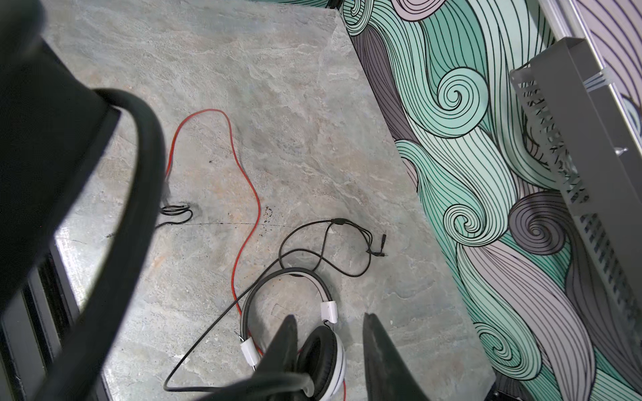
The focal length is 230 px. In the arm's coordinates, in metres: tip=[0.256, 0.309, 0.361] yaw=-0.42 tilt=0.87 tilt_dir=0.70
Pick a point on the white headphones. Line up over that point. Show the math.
White headphones: at (322, 357)
Going straight down, the gripper lands at: (235, 282)
Offset right in the image ≈ 0.128 m
Offset up in the image ≈ -0.103 m
Image right, in the arm's axes = (cos(yaw), sin(yaw)) = (cos(-0.42), sin(-0.42)) = (0.913, -0.408)
Image up, in the arm's axes = (-sin(yaw), cos(yaw)) = (0.408, 0.913)
Move = offset right × image right + offset up × image up = 0.128 × (0.913, -0.408) + (-0.103) × (0.408, 0.913) = (0.075, -0.146) m
Target = tip + move = (0.256, 0.309) + (0.075, -0.146) = (0.331, 0.163) m
Length of the move = √(0.075² + (-0.146)²) = 0.164 m
Lined up before the move (within 0.02 m)? 0.164 ≥ 0.02, so no
